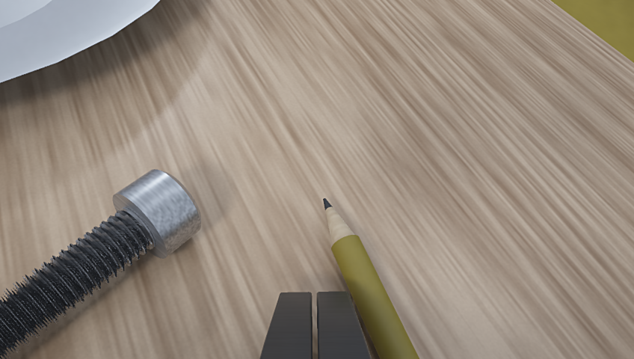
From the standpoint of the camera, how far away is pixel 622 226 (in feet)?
0.474

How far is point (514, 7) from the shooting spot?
0.731ft

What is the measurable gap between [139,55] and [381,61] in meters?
0.086

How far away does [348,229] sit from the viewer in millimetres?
123

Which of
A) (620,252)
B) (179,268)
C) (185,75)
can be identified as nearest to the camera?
(179,268)

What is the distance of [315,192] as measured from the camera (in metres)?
0.137

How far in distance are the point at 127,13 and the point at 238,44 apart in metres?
0.040

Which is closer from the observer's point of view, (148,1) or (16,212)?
(16,212)

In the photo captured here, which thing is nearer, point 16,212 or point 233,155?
point 16,212

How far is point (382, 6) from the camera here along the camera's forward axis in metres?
0.207

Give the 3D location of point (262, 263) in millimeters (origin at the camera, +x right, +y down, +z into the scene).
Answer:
(-14, 21, 121)

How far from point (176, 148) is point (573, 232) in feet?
0.386

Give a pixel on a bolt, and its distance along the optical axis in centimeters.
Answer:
(102,253), 10.2 centimeters

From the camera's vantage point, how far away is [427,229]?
134mm

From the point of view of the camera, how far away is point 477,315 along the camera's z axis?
11.9cm

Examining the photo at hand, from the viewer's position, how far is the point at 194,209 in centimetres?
11.1

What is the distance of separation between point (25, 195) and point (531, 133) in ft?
0.510

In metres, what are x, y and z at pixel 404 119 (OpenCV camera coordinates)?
(0.029, -0.020, 0.162)
